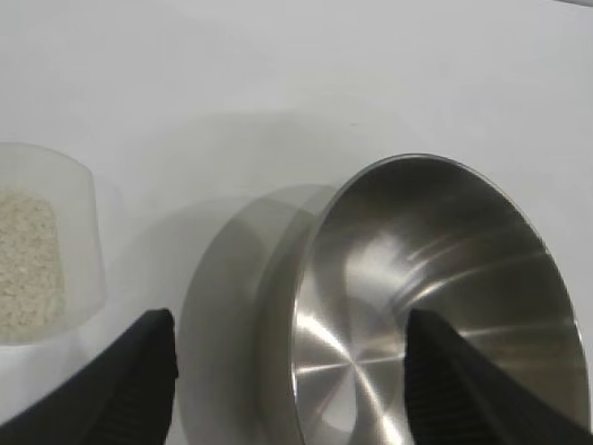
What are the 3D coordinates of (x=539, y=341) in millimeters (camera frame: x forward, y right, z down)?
(340, 140, 69)

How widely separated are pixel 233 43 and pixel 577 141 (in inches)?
15.23

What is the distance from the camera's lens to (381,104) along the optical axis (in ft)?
1.456

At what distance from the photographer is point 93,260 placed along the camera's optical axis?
290 millimetres

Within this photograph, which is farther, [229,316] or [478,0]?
[478,0]

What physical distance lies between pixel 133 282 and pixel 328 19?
252 mm

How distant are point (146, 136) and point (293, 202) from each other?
101 millimetres

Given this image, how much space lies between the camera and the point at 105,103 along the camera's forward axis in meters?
0.315

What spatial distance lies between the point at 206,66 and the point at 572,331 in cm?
26.4

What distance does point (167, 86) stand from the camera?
341 mm

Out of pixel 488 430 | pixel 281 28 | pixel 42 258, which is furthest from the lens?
pixel 281 28

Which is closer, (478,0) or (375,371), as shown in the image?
(375,371)

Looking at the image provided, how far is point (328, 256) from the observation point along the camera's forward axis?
1.182 feet

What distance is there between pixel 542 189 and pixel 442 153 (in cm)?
12.3

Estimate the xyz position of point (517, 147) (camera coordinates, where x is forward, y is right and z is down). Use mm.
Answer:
(526, 199, -67)

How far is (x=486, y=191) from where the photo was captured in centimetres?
33.1

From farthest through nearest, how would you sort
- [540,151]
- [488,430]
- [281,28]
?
[540,151]
[281,28]
[488,430]

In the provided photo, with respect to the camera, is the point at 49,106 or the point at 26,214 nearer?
the point at 26,214

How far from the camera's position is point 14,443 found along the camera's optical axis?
0.239 ft

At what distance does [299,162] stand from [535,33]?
1.220 feet

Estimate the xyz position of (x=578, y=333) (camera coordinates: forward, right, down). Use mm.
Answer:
(326, 156, 62)

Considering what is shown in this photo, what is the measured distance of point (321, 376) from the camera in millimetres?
339

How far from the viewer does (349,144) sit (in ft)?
1.360
